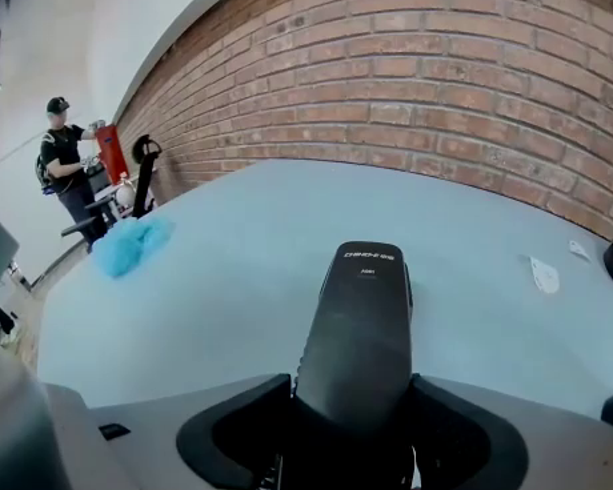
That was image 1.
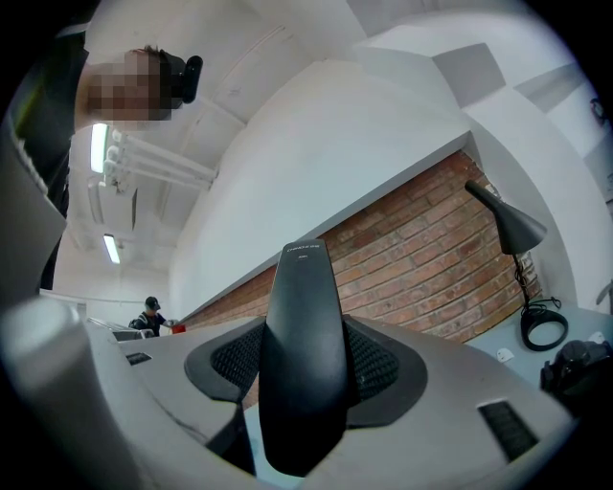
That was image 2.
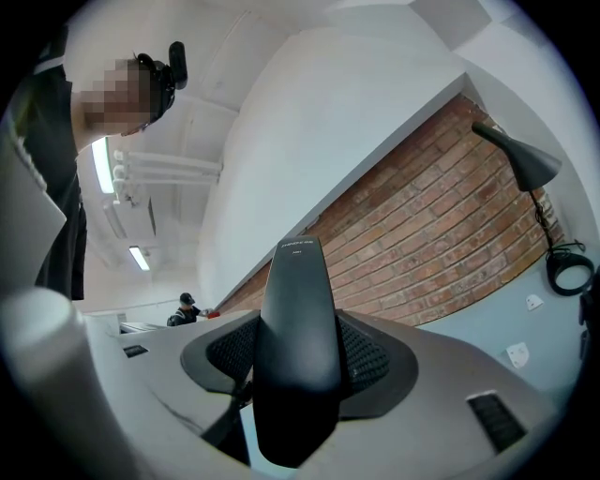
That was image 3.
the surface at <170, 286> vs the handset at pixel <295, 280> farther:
The surface at <170, 286>
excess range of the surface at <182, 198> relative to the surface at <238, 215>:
79 cm
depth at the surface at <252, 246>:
105 cm
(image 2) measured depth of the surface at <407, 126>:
41 cm
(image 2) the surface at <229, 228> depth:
106 cm
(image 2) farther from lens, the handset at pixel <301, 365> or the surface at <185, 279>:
The surface at <185, 279>
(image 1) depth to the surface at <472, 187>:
39 cm
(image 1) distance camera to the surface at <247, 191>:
48 cm
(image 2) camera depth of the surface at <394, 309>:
49 cm
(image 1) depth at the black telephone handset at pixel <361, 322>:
10 cm
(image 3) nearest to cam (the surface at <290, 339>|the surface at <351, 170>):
The surface at <290, 339>
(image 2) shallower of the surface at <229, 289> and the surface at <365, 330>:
The surface at <365, 330>
